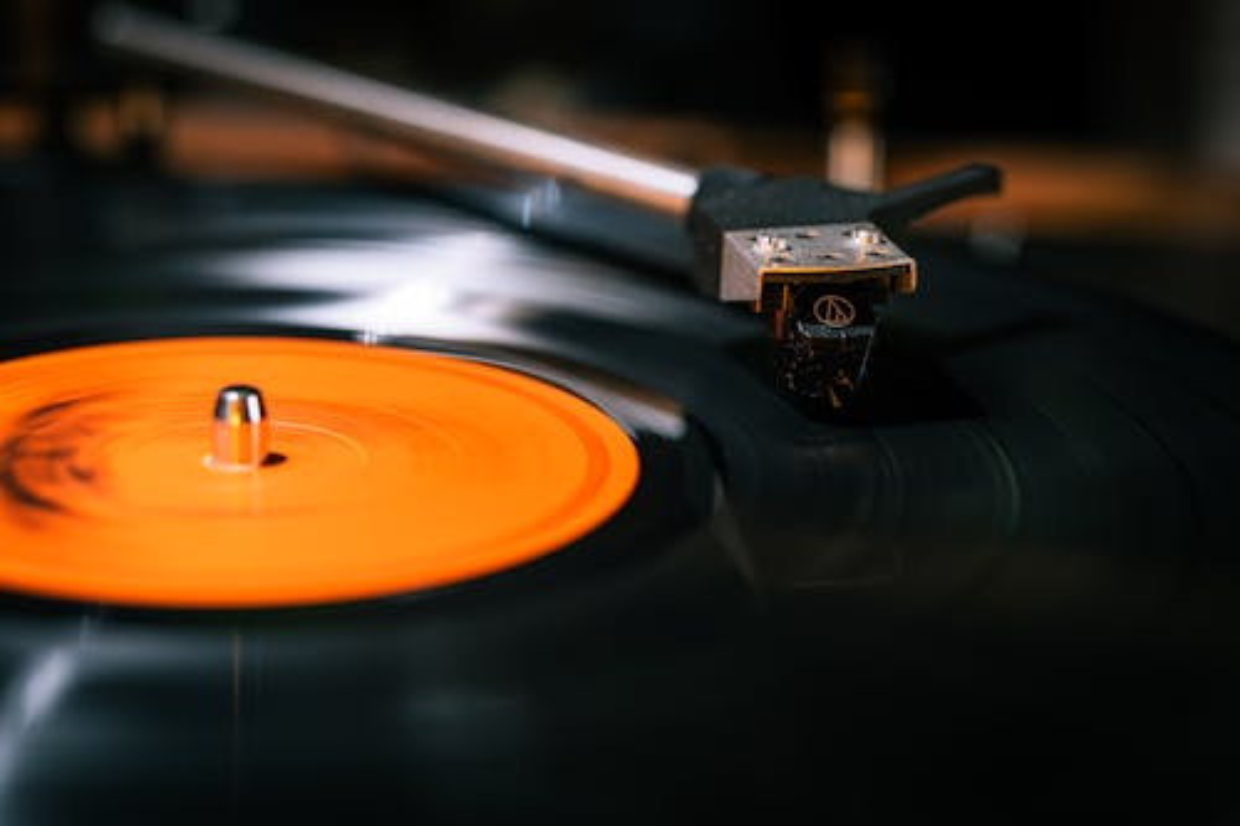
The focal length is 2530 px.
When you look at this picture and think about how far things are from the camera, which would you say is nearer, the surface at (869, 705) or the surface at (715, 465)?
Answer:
The surface at (869, 705)
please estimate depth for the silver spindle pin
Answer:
32.9 centimetres
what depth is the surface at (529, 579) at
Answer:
29.7 centimetres
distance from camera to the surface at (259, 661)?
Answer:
27.3 centimetres
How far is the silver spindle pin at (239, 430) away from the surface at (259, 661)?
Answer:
6.2 centimetres
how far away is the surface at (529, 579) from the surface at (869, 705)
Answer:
4.9 centimetres
